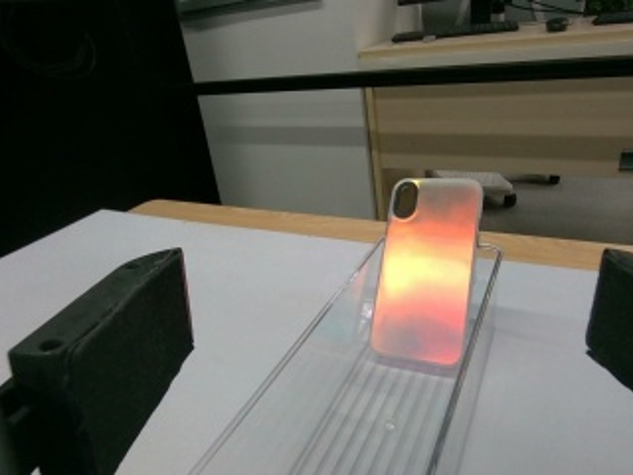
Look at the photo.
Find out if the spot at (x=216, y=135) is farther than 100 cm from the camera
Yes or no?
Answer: Yes.
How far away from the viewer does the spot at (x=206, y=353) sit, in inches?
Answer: ~14.7 in.
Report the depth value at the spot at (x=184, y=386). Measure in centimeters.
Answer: ~34.2 cm.
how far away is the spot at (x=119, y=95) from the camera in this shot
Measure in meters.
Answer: ~1.525 m.
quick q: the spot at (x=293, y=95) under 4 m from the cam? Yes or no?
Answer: Yes.
